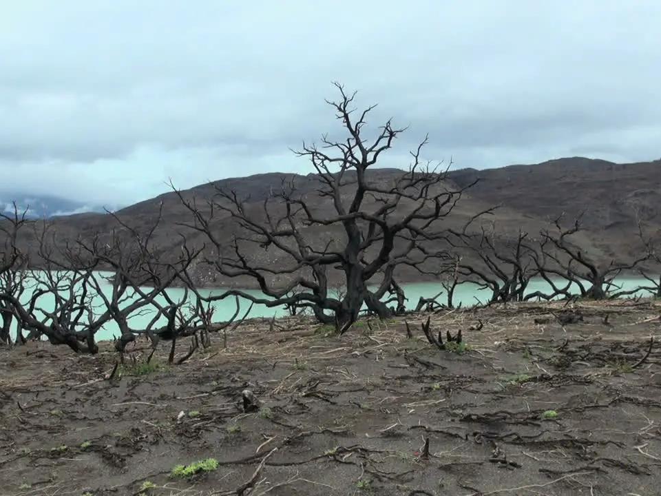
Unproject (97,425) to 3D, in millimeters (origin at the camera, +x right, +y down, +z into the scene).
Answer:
(-2260, 1719, 5926)

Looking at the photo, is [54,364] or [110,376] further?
[54,364]

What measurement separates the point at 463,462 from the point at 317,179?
400 inches

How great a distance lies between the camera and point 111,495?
427cm

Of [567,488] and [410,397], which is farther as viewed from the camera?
[410,397]

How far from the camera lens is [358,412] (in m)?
5.82

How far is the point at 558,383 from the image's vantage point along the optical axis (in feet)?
20.7

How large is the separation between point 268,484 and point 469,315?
28.1ft

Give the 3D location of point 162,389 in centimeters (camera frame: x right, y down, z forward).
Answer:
(-193, 163, 703)

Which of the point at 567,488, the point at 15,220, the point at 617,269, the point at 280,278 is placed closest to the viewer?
the point at 567,488

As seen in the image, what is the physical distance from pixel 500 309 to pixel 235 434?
9.23m

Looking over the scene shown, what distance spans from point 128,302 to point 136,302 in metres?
35.6

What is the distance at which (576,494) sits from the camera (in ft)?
12.8

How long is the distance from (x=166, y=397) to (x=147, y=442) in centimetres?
143

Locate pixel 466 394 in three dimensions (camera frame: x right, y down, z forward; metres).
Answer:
(1.35, 1.45, 6.14)

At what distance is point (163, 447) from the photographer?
515 centimetres

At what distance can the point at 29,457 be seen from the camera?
5.10 meters

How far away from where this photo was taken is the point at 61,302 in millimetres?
14838

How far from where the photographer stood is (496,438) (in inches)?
191

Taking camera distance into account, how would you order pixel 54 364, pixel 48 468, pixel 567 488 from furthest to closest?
pixel 54 364
pixel 48 468
pixel 567 488

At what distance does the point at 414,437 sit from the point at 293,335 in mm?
6604

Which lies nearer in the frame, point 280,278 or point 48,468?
point 48,468

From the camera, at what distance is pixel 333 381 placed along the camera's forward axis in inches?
273
